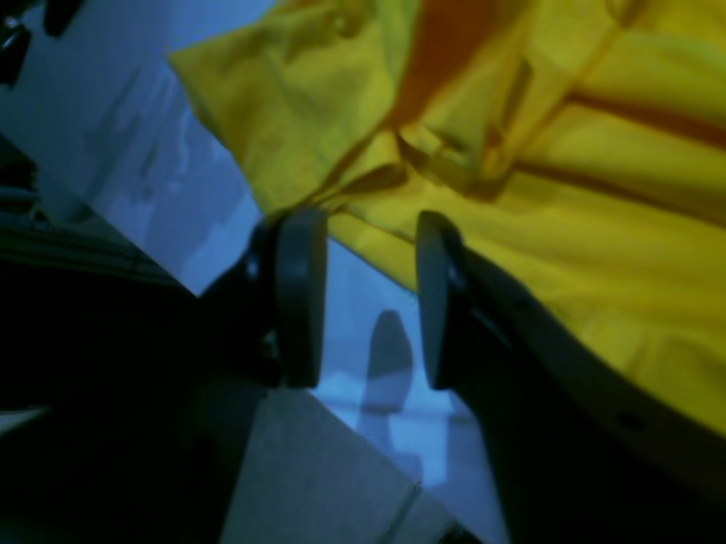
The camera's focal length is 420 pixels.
Query: Estimate the camera's range to the spot at pixel (400, 142). Measure in mm. A rough figure will do. Just the number.
Result: 211
Query: What's the 3D distance the spot at pixel (400, 142) to the spot at pixel (100, 54)? Measure in mm. A rough figure will do. Just the number.
Result: 483
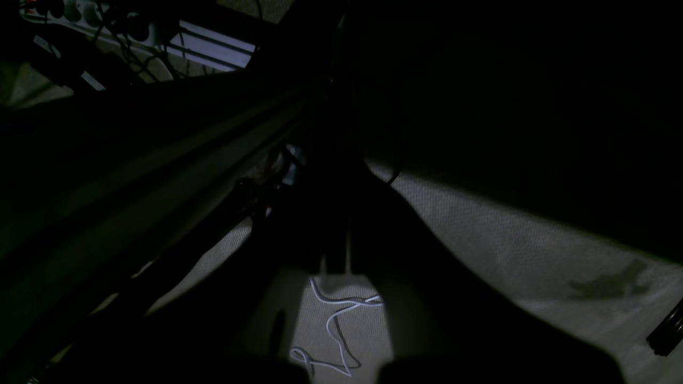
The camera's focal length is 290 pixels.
Query: Estimate the camera's range to the spot at pixel (657, 257). Measure in mm. A rough figure will do. Just the number.
Result: 654
Query: What's the 3D distance the spot at pixel (662, 295) to the spot at pixel (582, 242)? Measure in mm. A rough figure will do. Just the number.
Result: 280
